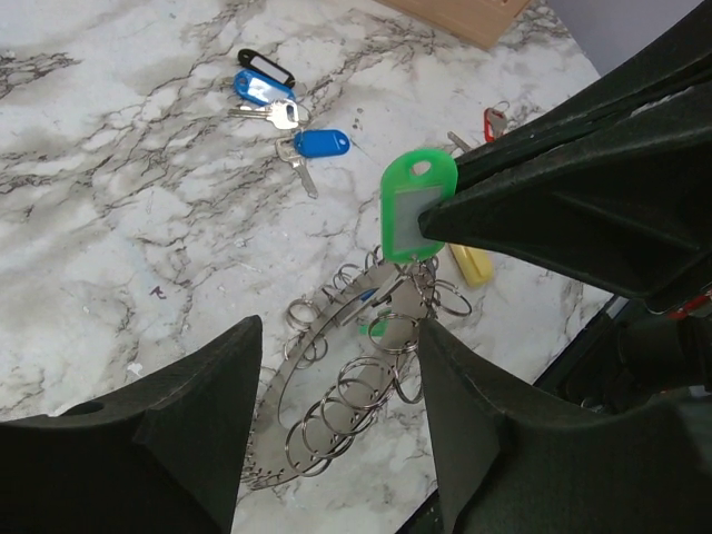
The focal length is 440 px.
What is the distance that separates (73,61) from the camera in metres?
0.290

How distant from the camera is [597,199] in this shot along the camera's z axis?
0.123 metres

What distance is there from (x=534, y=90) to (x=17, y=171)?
48.6cm

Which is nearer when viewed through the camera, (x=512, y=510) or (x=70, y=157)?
(x=512, y=510)

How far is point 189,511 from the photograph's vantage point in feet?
0.278

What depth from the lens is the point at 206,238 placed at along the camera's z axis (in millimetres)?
288

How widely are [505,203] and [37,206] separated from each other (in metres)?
0.266

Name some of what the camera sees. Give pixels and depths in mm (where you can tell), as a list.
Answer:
- keyring (317, 434)
- green key (417, 205): 129 mm
- small rings (368, 388)

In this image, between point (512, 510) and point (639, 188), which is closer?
point (512, 510)

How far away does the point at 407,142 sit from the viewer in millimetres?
387

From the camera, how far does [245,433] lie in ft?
0.408

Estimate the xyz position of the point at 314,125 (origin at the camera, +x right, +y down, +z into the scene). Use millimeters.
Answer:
(-37, -119, 352)

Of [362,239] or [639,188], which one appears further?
[362,239]

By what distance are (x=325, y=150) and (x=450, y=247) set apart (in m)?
0.129

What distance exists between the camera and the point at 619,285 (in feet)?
0.458

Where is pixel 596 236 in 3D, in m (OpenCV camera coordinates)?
(0.074, -0.011, 0.135)

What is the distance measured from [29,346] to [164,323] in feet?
0.221

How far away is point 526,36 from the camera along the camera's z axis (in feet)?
1.701
